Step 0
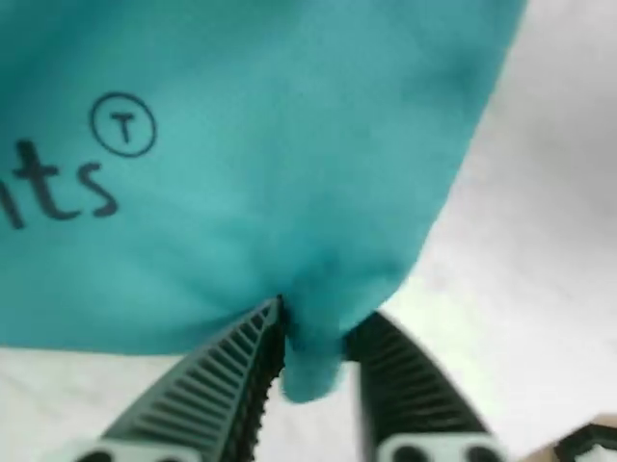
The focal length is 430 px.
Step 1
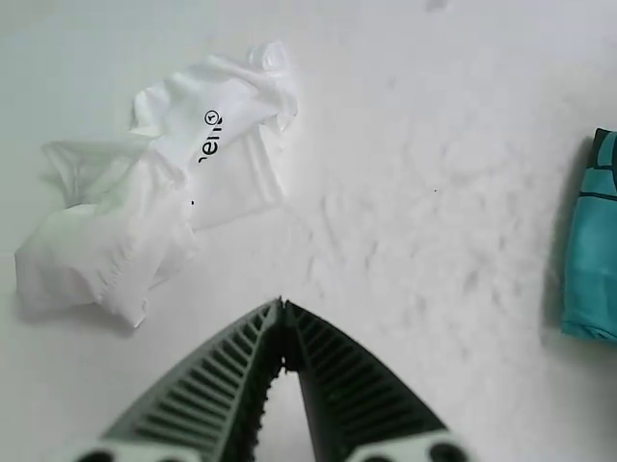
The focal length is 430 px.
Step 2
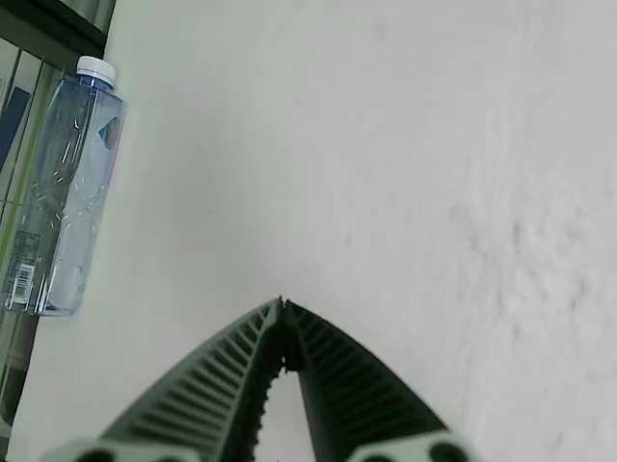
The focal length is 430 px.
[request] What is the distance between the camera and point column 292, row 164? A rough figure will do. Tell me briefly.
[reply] Approximately 36 cm.
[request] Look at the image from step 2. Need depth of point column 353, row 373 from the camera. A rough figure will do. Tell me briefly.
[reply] Roughly 10 cm.
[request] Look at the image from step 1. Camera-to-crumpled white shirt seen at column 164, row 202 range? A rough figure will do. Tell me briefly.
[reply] 32 cm or so.
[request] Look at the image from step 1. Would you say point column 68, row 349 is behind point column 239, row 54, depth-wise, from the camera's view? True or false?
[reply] false
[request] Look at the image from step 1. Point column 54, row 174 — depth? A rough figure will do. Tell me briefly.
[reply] Estimated at 37 cm.
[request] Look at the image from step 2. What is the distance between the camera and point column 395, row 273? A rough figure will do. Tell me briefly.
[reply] It's roughly 32 cm from the lens.
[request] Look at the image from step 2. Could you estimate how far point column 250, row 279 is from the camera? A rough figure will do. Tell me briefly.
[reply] About 35 cm from the camera.
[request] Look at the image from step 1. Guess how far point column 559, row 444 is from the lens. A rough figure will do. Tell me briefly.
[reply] It's about 26 cm away.
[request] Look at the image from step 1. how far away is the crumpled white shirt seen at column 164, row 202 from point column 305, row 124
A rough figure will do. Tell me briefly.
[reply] Close to 13 cm.
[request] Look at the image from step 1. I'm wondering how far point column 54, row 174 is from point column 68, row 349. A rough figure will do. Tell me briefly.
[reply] About 15 cm apart.
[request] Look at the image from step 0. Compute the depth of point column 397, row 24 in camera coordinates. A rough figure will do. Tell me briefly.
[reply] 9 cm.
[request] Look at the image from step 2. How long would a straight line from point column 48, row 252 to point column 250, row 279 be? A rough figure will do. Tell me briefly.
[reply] The distance is about 18 cm.
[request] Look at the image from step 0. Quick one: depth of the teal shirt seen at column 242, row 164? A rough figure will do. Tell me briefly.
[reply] Approximately 11 cm.
